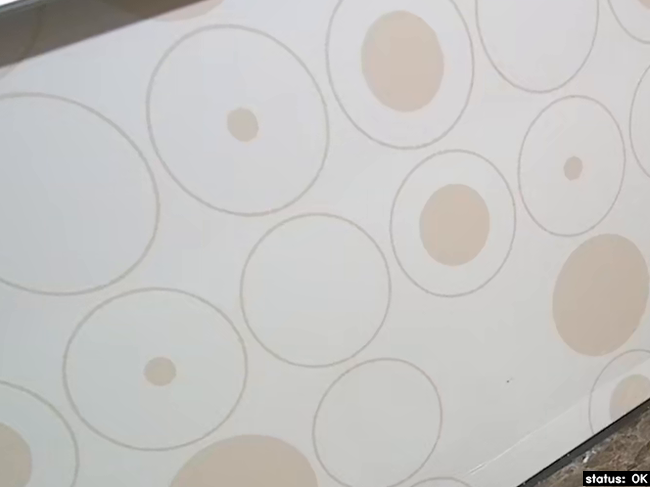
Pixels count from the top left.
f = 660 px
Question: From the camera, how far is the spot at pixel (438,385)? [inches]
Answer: 20.7 inches.

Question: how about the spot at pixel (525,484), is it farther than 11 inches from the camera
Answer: Yes.

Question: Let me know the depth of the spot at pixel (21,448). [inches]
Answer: 18.4 inches.

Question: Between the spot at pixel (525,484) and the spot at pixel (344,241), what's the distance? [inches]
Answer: 9.9 inches.

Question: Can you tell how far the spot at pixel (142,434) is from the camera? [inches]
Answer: 18.9 inches.

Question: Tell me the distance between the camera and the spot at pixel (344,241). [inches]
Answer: 19.4 inches.

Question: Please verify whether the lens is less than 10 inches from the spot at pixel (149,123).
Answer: No.

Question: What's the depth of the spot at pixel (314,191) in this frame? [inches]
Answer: 18.9 inches.

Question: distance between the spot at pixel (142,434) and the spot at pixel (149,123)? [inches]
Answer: 7.3 inches.

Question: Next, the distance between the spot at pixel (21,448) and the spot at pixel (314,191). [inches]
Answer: 9.2 inches.

